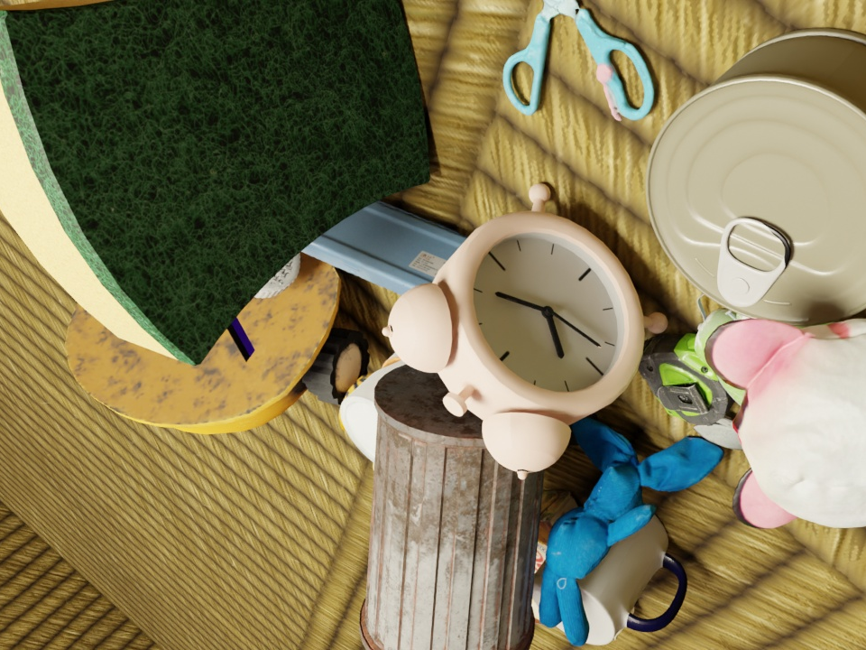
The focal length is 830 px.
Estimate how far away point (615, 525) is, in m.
0.56
